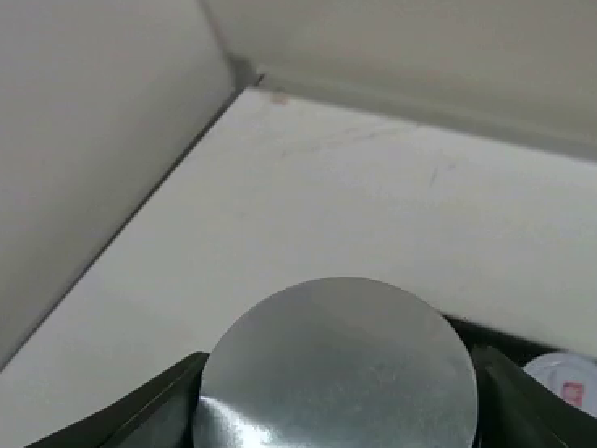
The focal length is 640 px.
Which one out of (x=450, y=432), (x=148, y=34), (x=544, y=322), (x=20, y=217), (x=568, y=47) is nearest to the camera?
(x=450, y=432)

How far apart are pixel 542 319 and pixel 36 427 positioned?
0.46 metres

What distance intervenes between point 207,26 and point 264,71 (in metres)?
0.09

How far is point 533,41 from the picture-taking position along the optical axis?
0.56 m

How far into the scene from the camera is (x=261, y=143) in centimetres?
74.4

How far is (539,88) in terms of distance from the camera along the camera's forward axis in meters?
0.60

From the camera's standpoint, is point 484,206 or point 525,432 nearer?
point 525,432

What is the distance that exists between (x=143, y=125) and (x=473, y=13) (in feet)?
1.38

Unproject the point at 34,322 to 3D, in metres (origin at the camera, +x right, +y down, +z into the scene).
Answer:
(-0.273, 0.104, 0.685)

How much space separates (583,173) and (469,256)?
13.7 centimetres

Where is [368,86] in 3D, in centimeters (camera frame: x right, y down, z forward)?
(8.2, -15.9, 75.3)

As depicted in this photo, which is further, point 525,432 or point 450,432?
point 450,432

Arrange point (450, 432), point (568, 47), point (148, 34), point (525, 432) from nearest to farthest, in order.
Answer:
point (525, 432) < point (450, 432) < point (568, 47) < point (148, 34)

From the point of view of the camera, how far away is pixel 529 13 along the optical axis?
21.43 inches

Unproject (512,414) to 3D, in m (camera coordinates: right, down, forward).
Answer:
(0.036, 0.032, 0.103)

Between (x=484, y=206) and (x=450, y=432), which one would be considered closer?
(x=450, y=432)

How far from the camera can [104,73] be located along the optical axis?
749mm

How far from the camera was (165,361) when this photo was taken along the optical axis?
0.58 m

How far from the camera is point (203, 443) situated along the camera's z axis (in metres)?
0.12

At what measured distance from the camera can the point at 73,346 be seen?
2.076 ft

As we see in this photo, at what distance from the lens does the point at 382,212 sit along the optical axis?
0.62 m

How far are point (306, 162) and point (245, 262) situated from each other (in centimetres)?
13.8

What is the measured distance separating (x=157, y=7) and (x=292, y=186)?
281mm
